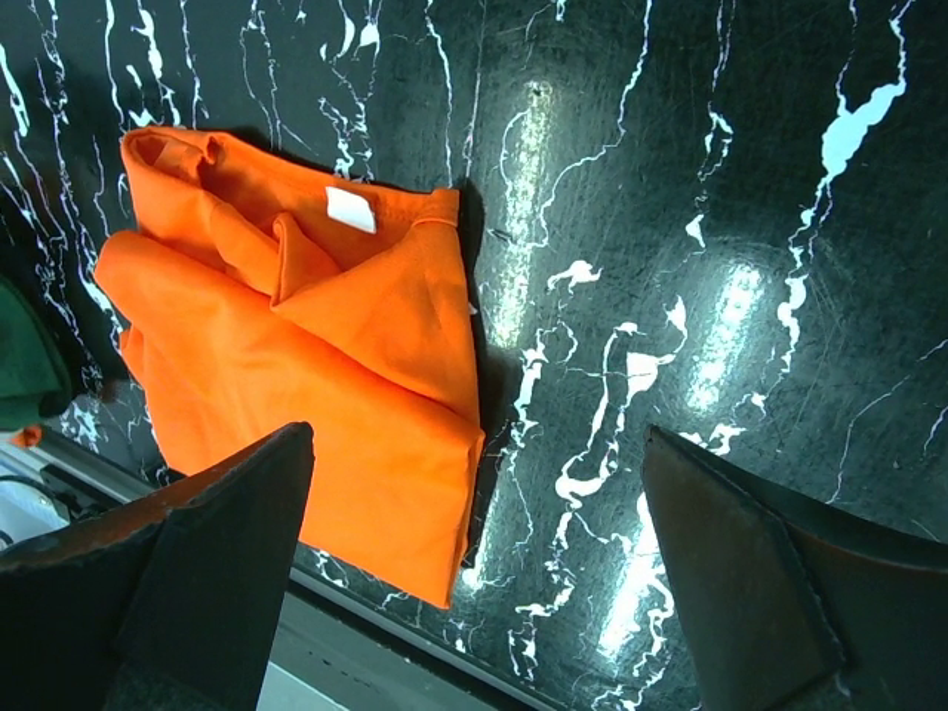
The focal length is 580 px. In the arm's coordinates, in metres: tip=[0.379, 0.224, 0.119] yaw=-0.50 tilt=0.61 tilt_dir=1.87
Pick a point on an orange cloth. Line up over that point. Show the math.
Orange cloth: at (228, 228)
Where the gripper would land: (594, 302)
Error right in the image ≈ -0.169 m
Error up in the image ≈ 0.021 m
Image right, in the arm's axes = (cos(yaw), sin(yaw)) = (cos(-0.50), sin(-0.50)) = (0.878, -0.479)
Image up, in the arm's axes = (-sin(yaw), cos(yaw)) = (0.479, 0.878)
Move = error right × image right + error up × image up = -0.169 × (0.878, -0.479) + 0.021 × (0.479, 0.878) = (-0.138, 0.099) m
New position = tip + move = (0.379, 0.224) + (-0.138, 0.099) = (0.241, 0.323) m
Length of the move = √((-0.138)² + 0.099²) = 0.170 m
Lined up already (within 0.02 m)? 0.170 ≥ 0.02, so no
